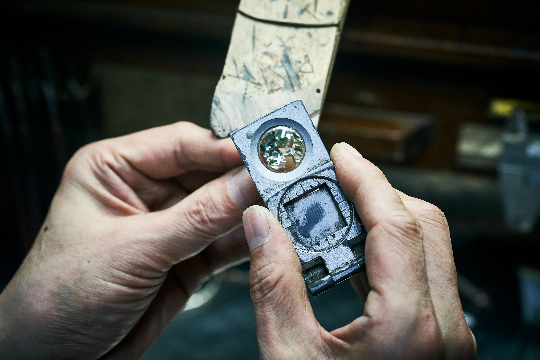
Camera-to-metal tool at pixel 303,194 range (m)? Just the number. 0.182
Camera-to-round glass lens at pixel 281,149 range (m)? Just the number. 0.185
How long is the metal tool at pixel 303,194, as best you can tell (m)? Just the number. 0.062
